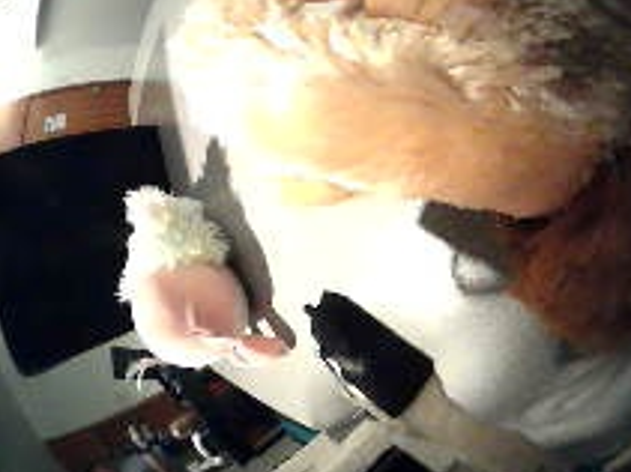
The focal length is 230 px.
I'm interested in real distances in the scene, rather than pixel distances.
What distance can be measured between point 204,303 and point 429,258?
13.3 centimetres

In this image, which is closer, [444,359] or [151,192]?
[444,359]

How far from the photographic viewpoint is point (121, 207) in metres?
0.230

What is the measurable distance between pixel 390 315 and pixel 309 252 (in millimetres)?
54

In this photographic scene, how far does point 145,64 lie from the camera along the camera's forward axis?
1.016ft

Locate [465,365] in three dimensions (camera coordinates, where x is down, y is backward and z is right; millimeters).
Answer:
(59, -80, 66)

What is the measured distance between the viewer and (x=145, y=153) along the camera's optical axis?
261 millimetres

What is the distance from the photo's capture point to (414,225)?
0.267ft

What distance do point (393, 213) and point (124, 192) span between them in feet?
1.043

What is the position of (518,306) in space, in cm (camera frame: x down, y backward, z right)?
(2.6, -6.1, 7.2)

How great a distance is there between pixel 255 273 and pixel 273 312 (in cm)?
3.4

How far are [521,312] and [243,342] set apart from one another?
16.5cm

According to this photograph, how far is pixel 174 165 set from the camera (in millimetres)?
249

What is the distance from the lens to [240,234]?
17.1cm

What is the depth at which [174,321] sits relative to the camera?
0.125 metres

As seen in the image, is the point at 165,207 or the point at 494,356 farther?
the point at 165,207

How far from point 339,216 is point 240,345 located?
122 mm

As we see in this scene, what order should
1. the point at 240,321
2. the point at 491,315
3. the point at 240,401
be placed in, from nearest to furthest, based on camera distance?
the point at 491,315 < the point at 240,321 < the point at 240,401

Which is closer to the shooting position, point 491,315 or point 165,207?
point 491,315

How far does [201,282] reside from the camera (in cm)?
14.2

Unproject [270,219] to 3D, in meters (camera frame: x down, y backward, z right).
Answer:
(-0.010, -0.140, -0.028)

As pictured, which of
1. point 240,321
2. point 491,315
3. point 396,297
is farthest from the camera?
point 240,321

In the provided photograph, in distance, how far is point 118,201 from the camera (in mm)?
228
